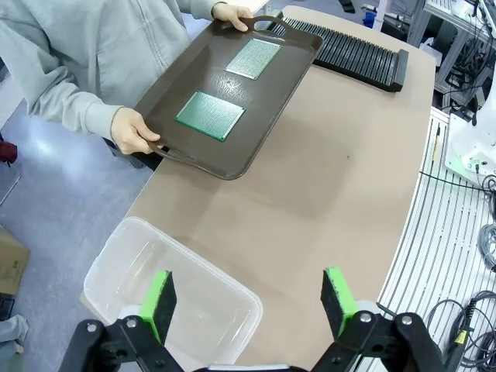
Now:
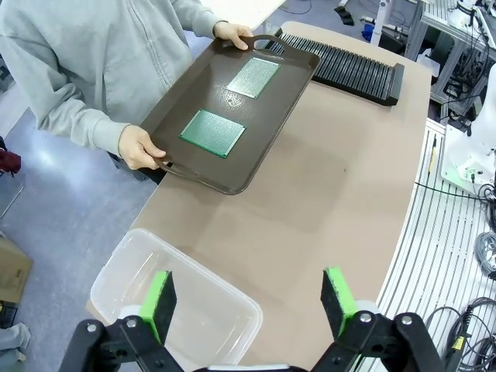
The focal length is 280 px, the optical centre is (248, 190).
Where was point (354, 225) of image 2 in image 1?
[358, 213]
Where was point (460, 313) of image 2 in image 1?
[463, 306]
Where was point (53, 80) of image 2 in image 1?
[43, 63]
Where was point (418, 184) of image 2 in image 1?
[421, 172]
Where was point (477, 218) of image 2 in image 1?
[480, 210]
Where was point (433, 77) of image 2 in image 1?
[436, 65]
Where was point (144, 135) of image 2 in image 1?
[137, 117]
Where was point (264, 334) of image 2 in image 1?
[264, 327]
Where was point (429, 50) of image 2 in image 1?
[432, 39]
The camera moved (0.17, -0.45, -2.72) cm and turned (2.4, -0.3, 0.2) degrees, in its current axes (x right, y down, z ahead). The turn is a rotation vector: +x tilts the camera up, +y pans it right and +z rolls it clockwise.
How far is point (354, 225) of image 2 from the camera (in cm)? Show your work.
Match in image 1: (358, 213)
Lens distortion: too large to triangulate
Depth by eye ≈ 61.0 cm
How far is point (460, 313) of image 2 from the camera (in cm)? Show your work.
Match in image 1: (463, 306)
Lens distortion: too large to triangulate
Depth by eye ≈ 59.7 cm
